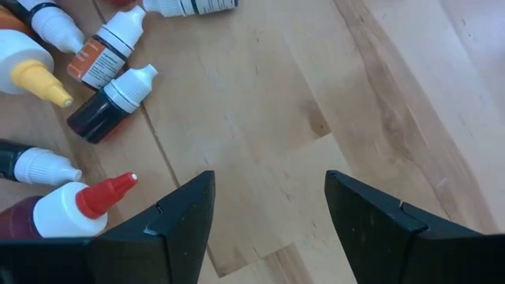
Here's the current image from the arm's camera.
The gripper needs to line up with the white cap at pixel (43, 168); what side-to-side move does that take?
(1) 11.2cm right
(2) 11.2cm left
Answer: (2)
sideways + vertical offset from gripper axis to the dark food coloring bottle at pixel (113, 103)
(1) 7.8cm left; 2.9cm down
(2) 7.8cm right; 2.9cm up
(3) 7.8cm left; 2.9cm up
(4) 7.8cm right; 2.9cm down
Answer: (3)
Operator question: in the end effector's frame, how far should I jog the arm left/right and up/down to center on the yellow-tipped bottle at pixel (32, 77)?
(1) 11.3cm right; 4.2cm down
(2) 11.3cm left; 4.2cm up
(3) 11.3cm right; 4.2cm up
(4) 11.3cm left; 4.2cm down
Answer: (2)
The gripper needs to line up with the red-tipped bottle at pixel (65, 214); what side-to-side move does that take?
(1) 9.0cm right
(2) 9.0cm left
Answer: (2)
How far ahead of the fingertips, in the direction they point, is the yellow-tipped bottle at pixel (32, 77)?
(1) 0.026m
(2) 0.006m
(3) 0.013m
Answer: (1)
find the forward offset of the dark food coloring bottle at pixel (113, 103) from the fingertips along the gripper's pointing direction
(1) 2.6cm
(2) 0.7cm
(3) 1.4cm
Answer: (1)
